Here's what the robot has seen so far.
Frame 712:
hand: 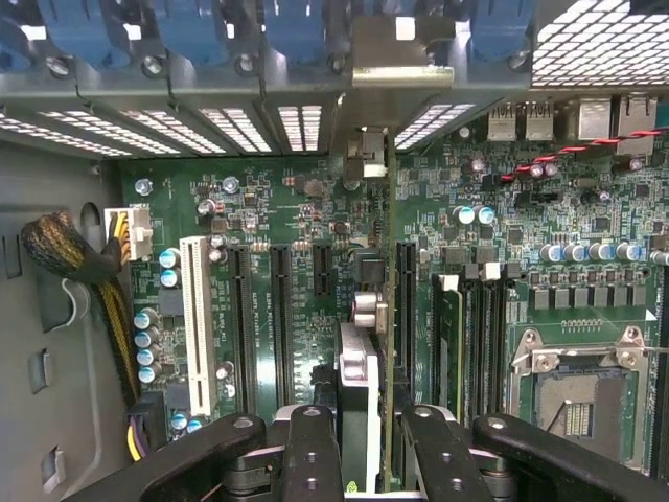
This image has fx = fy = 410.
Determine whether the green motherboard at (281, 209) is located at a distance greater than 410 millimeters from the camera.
No
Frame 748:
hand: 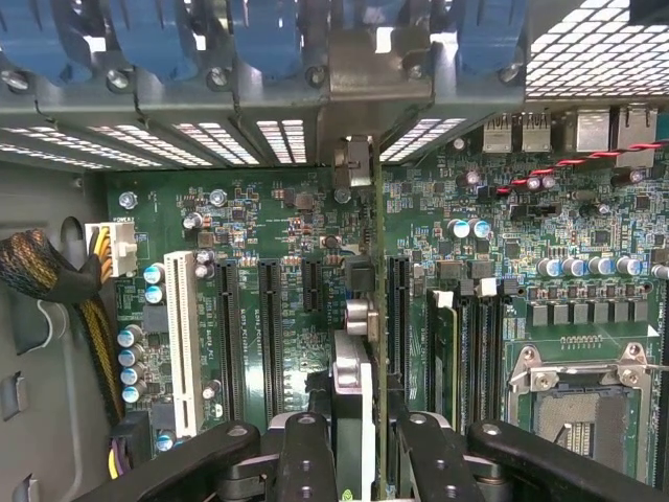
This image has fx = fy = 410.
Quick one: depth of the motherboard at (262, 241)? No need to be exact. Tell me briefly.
Close to 196 millimeters.
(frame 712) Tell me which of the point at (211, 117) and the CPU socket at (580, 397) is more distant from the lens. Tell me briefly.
The CPU socket at (580, 397).
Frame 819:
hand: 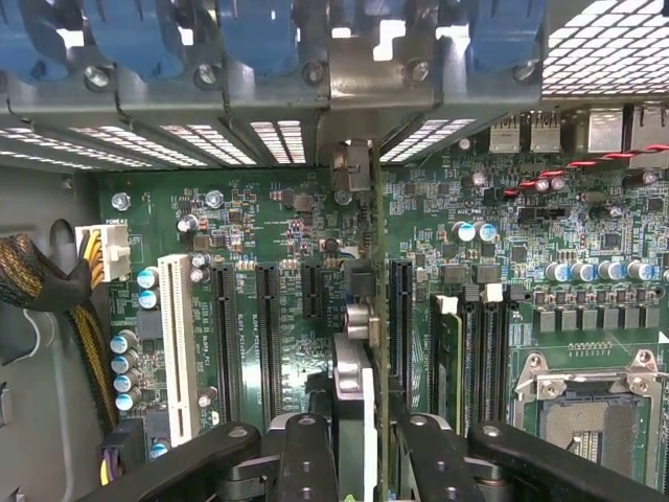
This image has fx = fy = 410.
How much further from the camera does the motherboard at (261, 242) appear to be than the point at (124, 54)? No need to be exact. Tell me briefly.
Roughly 122 millimeters.
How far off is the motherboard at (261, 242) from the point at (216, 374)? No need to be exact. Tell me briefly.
66 millimeters or so.
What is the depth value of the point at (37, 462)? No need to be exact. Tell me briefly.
Estimated at 151 millimeters.
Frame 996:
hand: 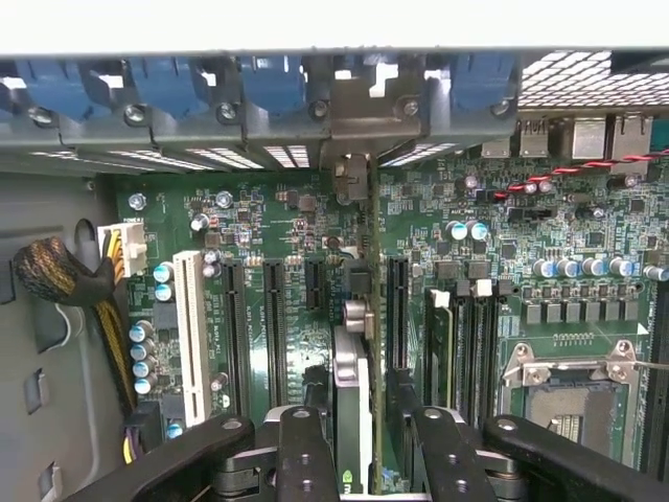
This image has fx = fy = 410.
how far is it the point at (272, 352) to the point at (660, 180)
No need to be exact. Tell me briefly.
I'd say 216 millimeters.
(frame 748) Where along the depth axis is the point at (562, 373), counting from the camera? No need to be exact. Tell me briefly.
206 millimeters, roughly.
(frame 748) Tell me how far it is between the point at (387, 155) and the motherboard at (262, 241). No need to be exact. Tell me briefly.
Around 72 millimeters.
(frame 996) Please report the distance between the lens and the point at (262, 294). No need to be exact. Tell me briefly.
Estimated at 206 millimeters.
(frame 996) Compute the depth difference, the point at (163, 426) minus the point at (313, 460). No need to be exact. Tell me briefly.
My estimate is 126 millimeters.
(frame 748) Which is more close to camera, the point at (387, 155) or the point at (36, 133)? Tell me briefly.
The point at (36, 133), I think.
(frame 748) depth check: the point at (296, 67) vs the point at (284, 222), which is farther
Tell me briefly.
It would be the point at (284, 222).
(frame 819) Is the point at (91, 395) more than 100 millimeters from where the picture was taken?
Yes
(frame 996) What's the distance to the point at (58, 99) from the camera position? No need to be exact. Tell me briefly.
About 79 millimeters from the camera.
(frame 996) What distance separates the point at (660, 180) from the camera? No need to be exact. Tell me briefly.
Looks like 207 millimeters.
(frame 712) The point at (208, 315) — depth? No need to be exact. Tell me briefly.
Roughly 198 millimeters from the viewpoint.
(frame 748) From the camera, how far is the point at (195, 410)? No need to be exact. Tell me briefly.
It's 190 millimeters away.
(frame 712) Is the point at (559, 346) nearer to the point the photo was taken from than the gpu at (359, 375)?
No
